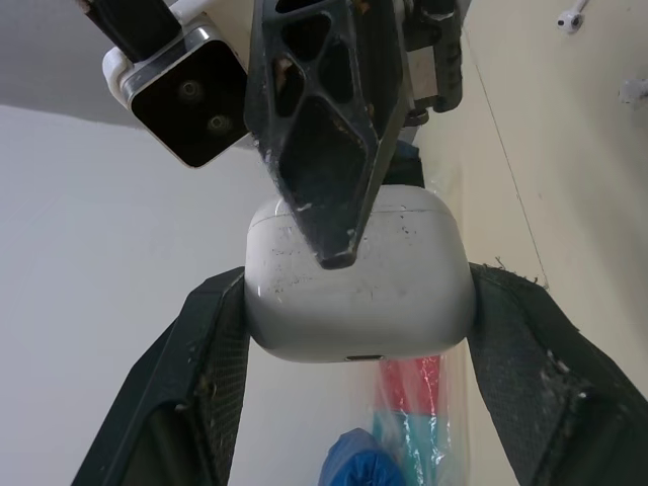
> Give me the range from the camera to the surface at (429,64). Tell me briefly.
Around 117 mm.
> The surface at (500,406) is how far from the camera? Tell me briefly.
77 mm from the camera.
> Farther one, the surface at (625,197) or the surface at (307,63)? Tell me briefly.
I think the surface at (625,197).
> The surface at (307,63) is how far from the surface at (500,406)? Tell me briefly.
75 mm
